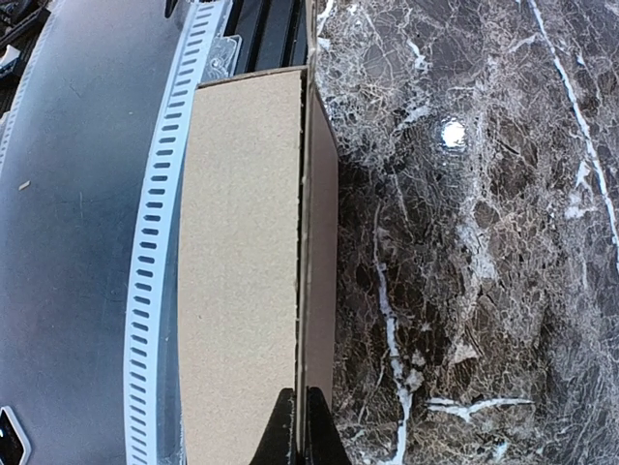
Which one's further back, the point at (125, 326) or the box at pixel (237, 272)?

The more distant is the point at (125, 326).

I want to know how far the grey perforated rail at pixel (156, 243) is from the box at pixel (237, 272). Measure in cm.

Looks like 15.8 centimetres.

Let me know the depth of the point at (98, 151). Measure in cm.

Estimated at 27.7 centimetres.

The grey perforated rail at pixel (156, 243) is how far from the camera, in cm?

It's roughly 24.2 centimetres from the lens.

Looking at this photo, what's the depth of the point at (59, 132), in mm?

I'd say 306 millimetres.

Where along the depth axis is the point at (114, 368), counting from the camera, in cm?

Approximately 24.3 centimetres.

